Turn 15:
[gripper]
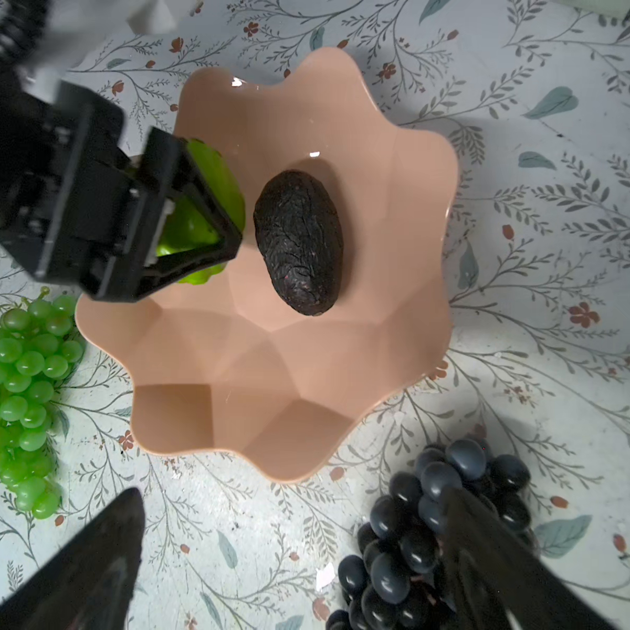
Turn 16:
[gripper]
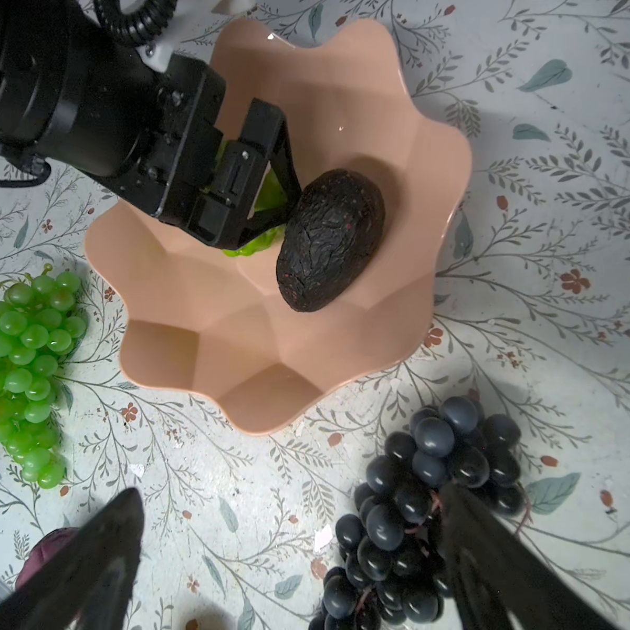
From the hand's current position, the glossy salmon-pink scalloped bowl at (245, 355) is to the left.
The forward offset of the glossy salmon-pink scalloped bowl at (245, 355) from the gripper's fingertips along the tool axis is 6 inches.
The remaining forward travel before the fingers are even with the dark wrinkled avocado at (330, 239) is 6 inches.
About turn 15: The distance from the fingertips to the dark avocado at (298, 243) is 6 inches.
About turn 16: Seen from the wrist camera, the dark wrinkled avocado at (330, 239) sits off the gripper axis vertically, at 1 inch up.
